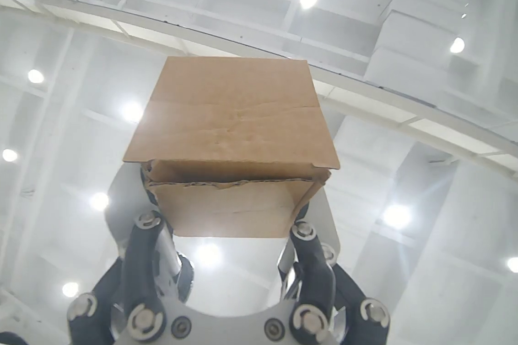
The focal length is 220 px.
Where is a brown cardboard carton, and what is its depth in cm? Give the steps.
Position in the image: (231, 141)
Opposite edges: (129, 145), (334, 148)
Span in the image = sqrt((334 - 129)^2 + (148 - 145)^2) = 205 px
Physical span: about 8.2 cm
Depth = focal length * physical span / span in the image = 220 * 8.2 / 205 = 8.8 cm
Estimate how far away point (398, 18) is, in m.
4.703
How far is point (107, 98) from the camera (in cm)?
704.6
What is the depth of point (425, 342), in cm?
369.2
